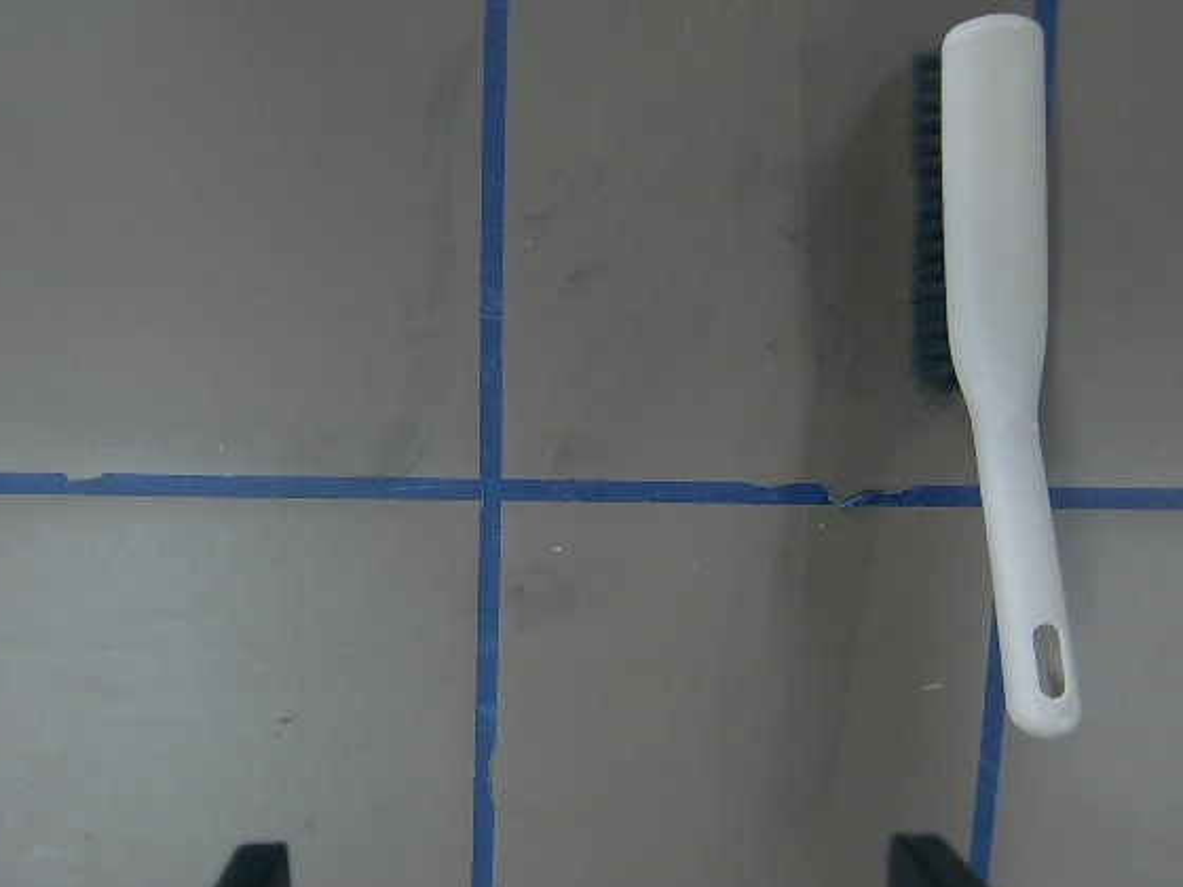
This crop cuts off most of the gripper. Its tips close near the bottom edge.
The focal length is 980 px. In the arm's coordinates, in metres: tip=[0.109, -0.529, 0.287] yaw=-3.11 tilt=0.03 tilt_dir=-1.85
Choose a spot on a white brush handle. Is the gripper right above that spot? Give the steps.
White brush handle: pixel (993, 93)
Going straight down, the gripper lands at: (535, 590)
Gap right in the picture ~ 0.176 m
Gap up in the picture ~ 0.199 m
Picture right, in the arm's axes = (cos(yaw), sin(yaw)) = (cos(-3.11), sin(-3.11)) = (-1.000, -0.032)
Picture up, in the arm's axes = (-sin(yaw), cos(yaw)) = (0.032, -1.000)
Move = gap right * picture right + gap up * picture up = 0.176 * (-1.000, -0.032) + 0.199 * (0.032, -1.000) = (-0.170, -0.205) m
Target = tip + move = (0.109, -0.529) + (-0.170, -0.205) = (-0.061, -0.734) m
Length of the move = sqrt((-0.170)**2 + (-0.205)**2) = 0.266 m
Lined up (within 0.02 m)? 0.266 >= 0.02, so no
